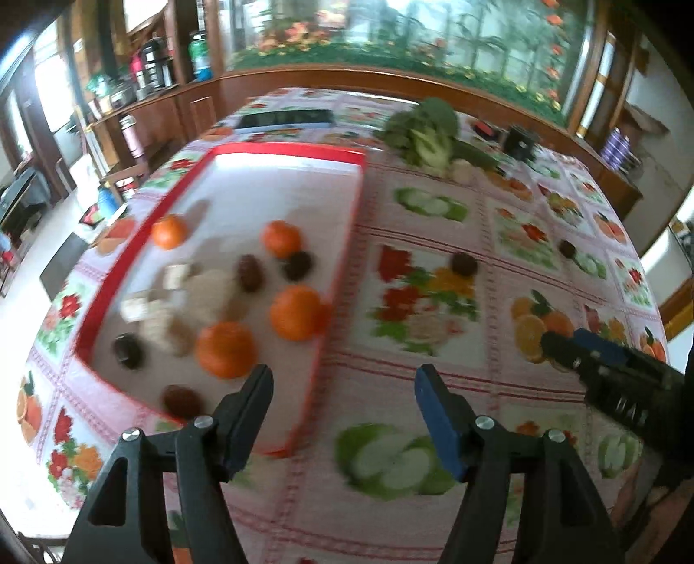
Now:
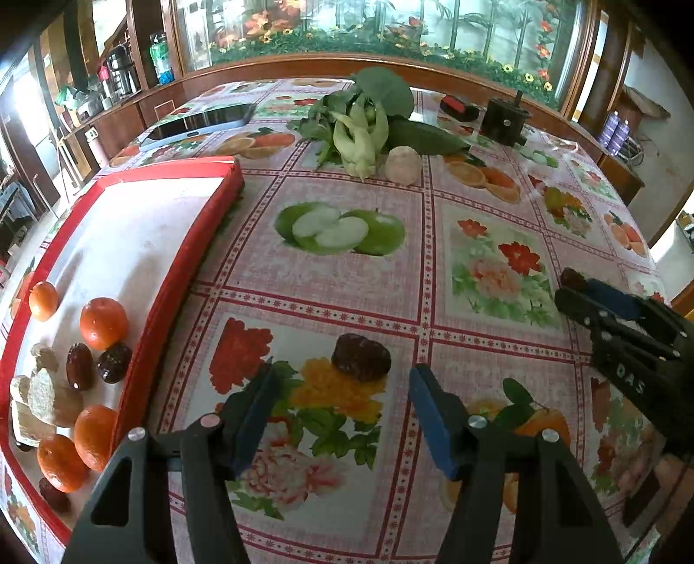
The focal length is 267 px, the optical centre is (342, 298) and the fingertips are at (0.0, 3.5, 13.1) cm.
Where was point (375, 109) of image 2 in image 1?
[440, 131]
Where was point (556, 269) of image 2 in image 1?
[556, 241]
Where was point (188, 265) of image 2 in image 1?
[357, 211]
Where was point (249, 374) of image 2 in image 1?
[402, 273]
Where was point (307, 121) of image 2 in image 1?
[391, 133]
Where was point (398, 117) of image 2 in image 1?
[452, 137]
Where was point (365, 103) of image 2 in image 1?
[433, 126]
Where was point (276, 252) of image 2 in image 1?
[399, 212]
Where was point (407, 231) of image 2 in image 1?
[469, 210]
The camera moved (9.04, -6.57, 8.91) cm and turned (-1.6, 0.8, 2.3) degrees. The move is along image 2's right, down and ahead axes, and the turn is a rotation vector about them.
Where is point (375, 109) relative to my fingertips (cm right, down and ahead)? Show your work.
Match in image 1: (440, 131)
Lens distortion: too large to triangulate
Estimated depth: about 20.7 cm
Right of the camera: about 3.1 cm
Down from the camera: about -18.1 cm
From the fingertips = (right, down, depth) - fingertips = (3.1, -18.1, 20.7) - (0.0, 3.5, 13.1) = (3.1, -21.6, 7.6) cm
Between the fingers? no
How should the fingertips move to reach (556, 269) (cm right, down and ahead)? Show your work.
Match in image 1: (556, 241)
Lens distortion: too large to triangulate
Estimated depth: about 16.5 cm
Right of the camera: about 17.4 cm
Down from the camera: about -2.4 cm
From the fingertips = (right, down, depth) - fingertips = (17.4, -2.4, 16.5) - (0.0, 3.5, 13.1) = (17.4, -5.9, 3.4) cm
Between the fingers? no
